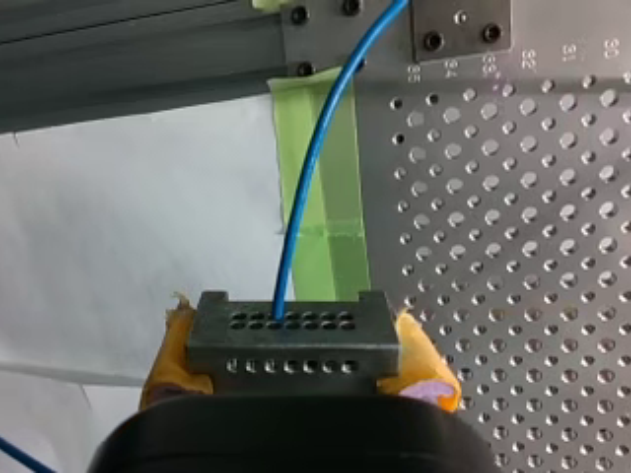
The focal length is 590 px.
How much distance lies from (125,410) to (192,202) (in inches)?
7.11

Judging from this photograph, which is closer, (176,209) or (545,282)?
(545,282)

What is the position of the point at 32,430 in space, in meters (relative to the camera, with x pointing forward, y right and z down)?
(0.479, -0.235, 0.161)

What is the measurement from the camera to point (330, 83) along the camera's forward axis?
0.351 m

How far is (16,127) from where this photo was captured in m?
0.408

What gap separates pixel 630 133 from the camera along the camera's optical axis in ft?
1.074

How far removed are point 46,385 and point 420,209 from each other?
32.5 cm

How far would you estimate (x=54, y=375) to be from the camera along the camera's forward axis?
45.8 centimetres

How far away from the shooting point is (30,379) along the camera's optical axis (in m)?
0.464

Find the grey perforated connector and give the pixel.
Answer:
[292,341]

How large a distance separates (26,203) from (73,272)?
2.34 inches

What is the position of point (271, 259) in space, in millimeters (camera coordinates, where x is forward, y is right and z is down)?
(388, -29, 15)

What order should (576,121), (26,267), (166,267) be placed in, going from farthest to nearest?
1. (26,267)
2. (166,267)
3. (576,121)

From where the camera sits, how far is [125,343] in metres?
0.436

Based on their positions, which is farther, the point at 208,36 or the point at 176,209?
the point at 176,209

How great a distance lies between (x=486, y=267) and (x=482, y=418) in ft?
0.337

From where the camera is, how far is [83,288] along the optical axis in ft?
1.412

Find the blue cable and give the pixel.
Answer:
(310,168)

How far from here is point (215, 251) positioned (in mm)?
396
